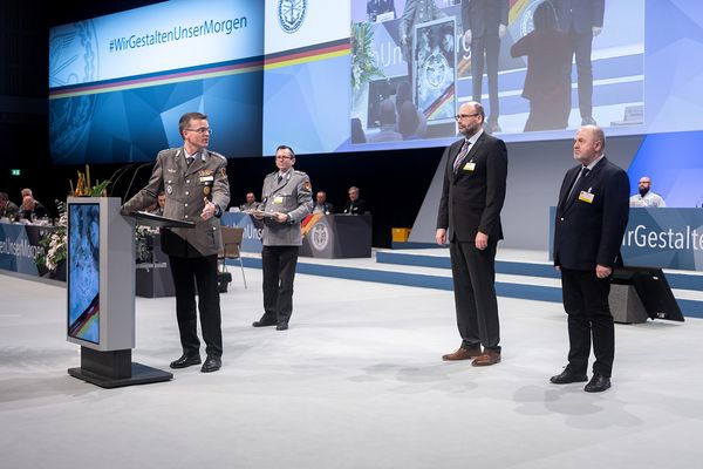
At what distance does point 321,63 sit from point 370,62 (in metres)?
1.20

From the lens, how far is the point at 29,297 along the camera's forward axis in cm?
881

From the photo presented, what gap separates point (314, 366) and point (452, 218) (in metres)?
1.21

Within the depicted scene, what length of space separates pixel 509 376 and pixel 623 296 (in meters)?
2.67

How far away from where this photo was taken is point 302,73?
49.2 feet

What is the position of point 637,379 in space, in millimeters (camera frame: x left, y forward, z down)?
(-1604, 4820, 810)

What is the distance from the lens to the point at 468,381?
468cm

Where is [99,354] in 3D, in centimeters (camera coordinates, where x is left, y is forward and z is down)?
(134, 457, 64)

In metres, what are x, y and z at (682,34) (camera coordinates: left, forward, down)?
(-4.17, 10.84, -2.52)

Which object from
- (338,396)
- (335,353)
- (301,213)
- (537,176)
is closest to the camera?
(338,396)

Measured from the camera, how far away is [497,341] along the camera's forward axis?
5223mm

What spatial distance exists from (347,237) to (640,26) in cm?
509

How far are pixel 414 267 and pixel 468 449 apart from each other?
25.7ft

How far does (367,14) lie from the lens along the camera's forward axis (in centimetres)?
1371

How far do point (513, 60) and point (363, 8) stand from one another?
2943 millimetres

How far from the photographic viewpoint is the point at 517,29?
1195 centimetres

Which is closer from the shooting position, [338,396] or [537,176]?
[338,396]

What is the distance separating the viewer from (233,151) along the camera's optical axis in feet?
56.3

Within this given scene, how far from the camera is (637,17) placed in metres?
10.9

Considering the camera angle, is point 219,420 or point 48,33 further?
point 48,33

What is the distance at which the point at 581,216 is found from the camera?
14.5 ft

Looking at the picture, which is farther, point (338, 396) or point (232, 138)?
point (232, 138)

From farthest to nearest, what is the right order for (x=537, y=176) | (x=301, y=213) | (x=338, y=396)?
(x=537, y=176) > (x=301, y=213) > (x=338, y=396)
